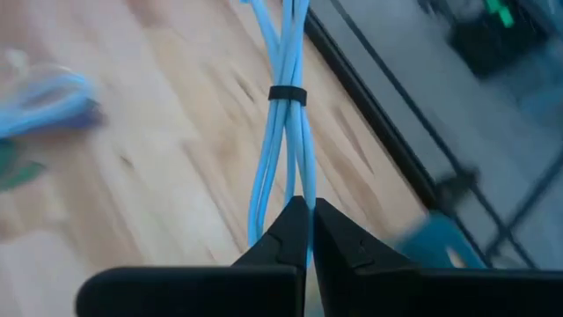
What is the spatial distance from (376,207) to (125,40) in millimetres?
348

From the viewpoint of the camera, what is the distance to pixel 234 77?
0.351 metres

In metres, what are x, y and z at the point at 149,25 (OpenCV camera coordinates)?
(-0.155, -0.159, 0.336)

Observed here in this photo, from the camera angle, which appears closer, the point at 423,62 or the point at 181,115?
the point at 181,115

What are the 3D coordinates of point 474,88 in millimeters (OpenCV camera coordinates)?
(1550, -582, 2289)

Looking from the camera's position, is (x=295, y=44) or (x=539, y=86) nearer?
(x=295, y=44)

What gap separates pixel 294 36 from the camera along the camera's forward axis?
114 millimetres

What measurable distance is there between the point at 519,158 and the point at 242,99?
2.557 meters

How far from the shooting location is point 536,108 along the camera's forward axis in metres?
2.308

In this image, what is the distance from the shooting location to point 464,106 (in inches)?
84.50

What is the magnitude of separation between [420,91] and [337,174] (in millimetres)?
1963

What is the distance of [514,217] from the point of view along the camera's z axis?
6.076 feet

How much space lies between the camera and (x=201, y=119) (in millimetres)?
311

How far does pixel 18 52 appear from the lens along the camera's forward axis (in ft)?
0.884

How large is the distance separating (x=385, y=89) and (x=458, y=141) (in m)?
0.626

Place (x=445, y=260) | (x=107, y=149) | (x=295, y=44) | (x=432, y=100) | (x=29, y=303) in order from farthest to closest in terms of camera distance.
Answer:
(x=432, y=100), (x=445, y=260), (x=107, y=149), (x=29, y=303), (x=295, y=44)

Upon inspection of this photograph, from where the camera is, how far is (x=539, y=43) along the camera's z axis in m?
2.054
